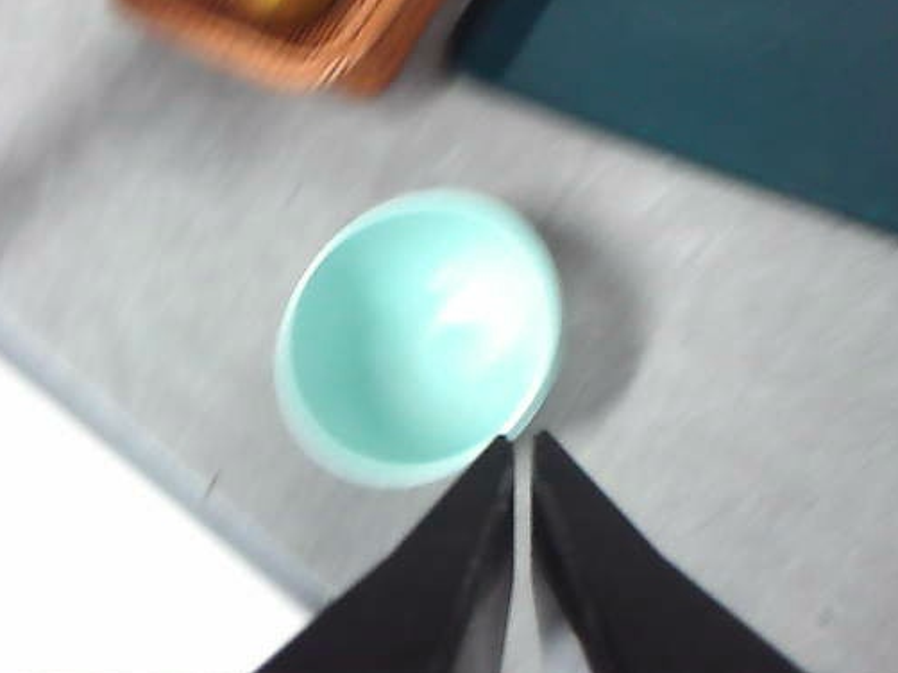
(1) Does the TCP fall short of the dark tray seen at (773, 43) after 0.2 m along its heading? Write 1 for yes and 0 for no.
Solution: 1
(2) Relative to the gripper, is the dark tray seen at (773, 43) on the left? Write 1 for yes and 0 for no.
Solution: 0
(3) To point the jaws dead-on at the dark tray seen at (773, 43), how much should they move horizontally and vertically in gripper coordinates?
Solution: 0.121 m right, then 0.032 m up
